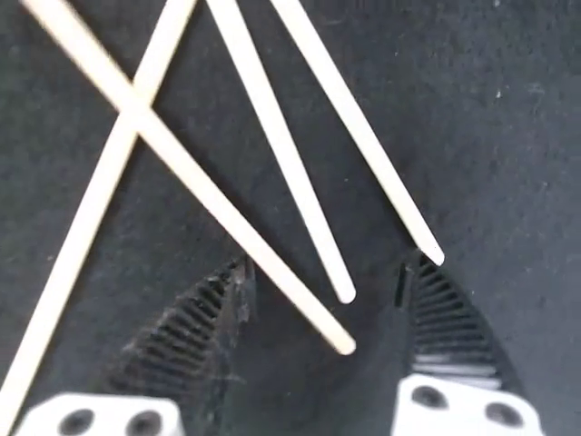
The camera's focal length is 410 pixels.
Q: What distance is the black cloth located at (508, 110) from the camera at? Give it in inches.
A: 5.5 inches.
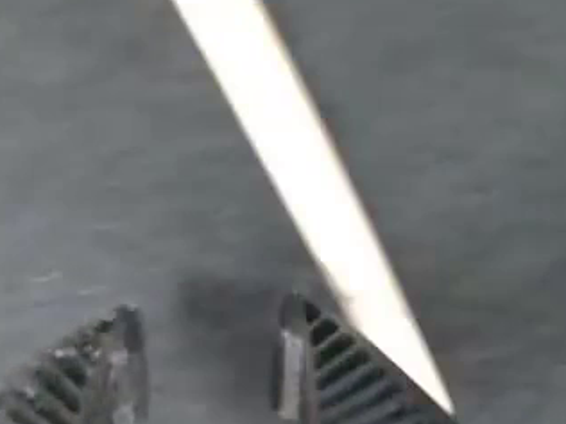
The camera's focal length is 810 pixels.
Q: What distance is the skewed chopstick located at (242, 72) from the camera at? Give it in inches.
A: 4.6 inches.
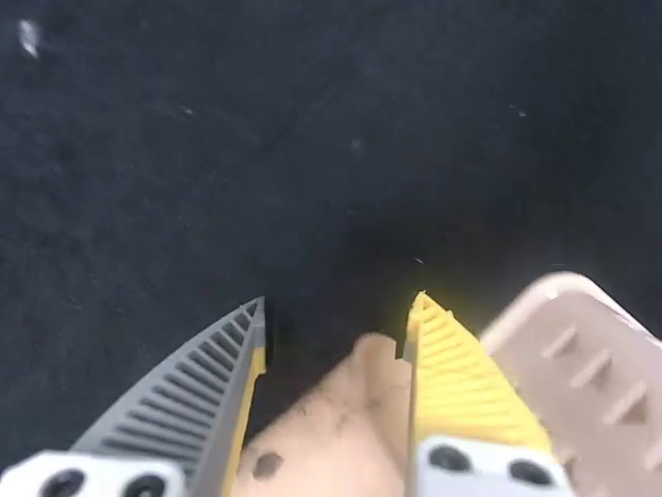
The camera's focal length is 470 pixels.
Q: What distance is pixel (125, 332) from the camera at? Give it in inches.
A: 6.5 inches.
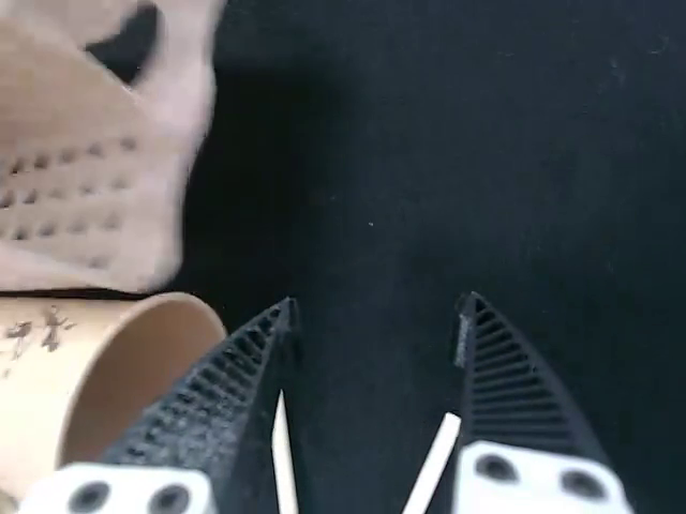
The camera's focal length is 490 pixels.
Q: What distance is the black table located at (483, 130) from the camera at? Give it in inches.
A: 8.0 inches.
